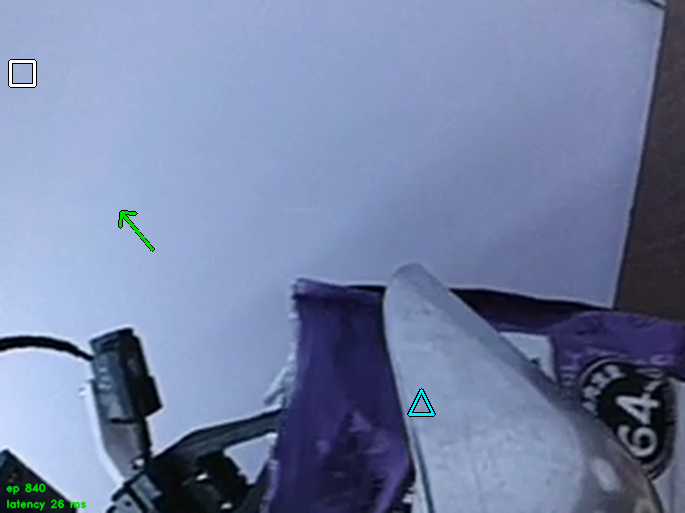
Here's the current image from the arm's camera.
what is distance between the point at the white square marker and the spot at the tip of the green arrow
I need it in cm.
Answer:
18.7cm
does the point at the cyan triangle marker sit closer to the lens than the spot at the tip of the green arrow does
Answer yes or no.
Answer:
yes
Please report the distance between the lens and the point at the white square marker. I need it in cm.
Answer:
76.4cm
